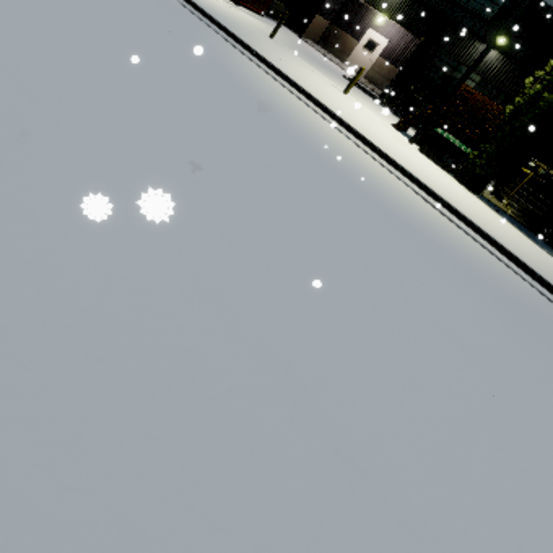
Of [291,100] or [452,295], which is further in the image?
[291,100]

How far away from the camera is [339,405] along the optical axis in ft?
16.3

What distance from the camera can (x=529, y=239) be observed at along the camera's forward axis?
54.9ft

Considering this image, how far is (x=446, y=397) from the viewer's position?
637 cm

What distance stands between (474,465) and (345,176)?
6782 mm

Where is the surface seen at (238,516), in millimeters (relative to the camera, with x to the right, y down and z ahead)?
(-262, 1421, 3507)

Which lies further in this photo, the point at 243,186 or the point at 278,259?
the point at 243,186

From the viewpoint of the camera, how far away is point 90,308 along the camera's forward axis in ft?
12.8

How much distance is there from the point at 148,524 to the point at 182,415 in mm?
790

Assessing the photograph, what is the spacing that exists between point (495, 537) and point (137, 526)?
330 cm

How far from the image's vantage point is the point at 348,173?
11.6 meters

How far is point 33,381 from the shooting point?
10.5 ft

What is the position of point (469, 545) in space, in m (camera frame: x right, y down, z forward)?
(1.46, 2.03, 4.74)

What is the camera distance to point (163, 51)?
411 inches

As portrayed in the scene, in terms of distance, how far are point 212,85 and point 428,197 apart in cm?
662

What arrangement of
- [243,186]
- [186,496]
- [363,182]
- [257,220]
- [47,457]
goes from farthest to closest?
[363,182] → [243,186] → [257,220] → [186,496] → [47,457]

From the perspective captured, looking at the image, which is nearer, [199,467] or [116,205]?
[199,467]

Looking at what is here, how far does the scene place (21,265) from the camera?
3758 mm

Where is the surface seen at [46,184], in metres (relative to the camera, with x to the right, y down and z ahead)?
(-2.17, -0.86, 4.61)

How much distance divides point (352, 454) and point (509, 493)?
201 cm

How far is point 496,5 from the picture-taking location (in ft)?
80.3

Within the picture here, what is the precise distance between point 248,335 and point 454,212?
10546 mm

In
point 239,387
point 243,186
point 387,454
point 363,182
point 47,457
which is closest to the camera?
point 47,457
